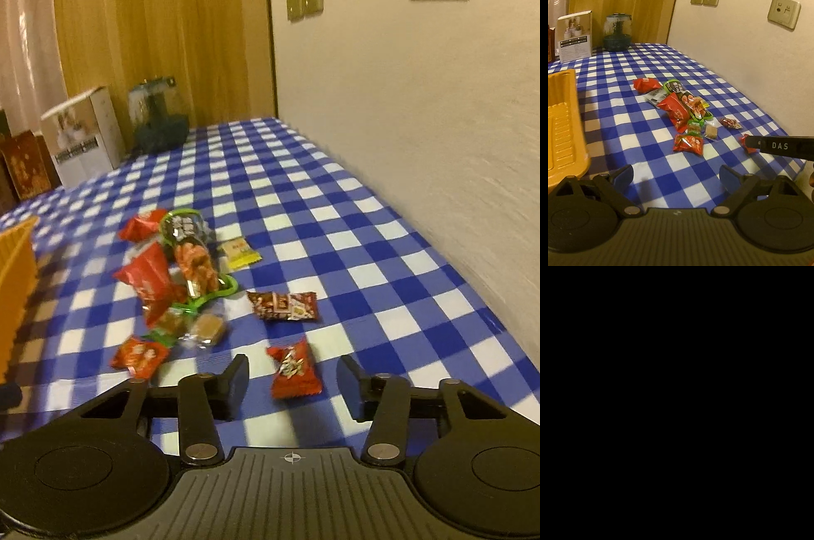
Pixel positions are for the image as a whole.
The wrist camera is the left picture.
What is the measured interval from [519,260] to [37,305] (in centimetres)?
47.1

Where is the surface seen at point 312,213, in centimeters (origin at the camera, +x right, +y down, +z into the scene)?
(4.8, -6.5, 35.0)

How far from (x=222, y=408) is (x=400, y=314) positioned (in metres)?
0.17

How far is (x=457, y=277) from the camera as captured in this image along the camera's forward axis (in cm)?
24.2

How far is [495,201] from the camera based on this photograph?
18.7 centimetres

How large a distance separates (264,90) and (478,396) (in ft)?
2.60

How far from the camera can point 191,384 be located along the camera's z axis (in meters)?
0.09

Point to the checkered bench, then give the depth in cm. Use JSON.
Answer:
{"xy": [334, 232], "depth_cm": 31.4}

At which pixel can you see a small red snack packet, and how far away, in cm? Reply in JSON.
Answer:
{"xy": [295, 370], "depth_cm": 18.3}

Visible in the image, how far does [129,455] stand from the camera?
5.1 centimetres

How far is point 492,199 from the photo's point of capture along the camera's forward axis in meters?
0.19

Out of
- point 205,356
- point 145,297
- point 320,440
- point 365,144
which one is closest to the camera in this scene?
point 320,440

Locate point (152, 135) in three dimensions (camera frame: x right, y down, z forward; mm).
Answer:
(-252, -287, 583)

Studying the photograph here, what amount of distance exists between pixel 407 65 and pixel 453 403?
0.30 m

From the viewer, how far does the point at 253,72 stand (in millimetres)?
651

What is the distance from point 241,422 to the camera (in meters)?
0.17

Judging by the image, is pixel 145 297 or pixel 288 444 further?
pixel 145 297

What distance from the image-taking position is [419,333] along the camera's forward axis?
0.21 m
